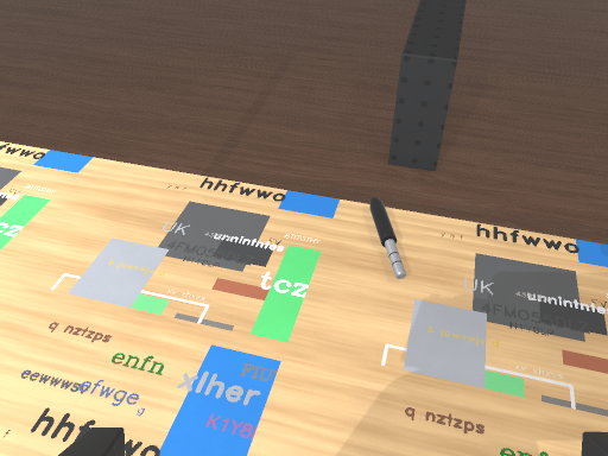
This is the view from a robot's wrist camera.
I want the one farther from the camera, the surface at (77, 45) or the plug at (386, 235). the surface at (77, 45)
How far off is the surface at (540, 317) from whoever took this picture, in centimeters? 30.4 cm
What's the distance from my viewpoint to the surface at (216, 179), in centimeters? 40.0 cm
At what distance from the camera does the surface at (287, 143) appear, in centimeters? 162.5 cm
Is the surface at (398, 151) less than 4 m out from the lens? yes
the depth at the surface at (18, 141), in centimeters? 162.5 cm
